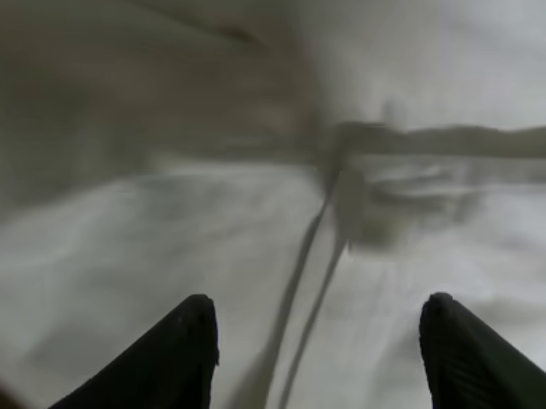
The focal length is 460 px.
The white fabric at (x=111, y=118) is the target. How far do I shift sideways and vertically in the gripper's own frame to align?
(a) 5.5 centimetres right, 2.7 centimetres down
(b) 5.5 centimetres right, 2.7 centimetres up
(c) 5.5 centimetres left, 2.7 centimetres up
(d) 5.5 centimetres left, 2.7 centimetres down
(c) 5.5 centimetres left, 2.7 centimetres up
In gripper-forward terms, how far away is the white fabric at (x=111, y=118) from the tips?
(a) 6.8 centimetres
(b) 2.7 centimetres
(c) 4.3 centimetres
(c) 4.3 centimetres
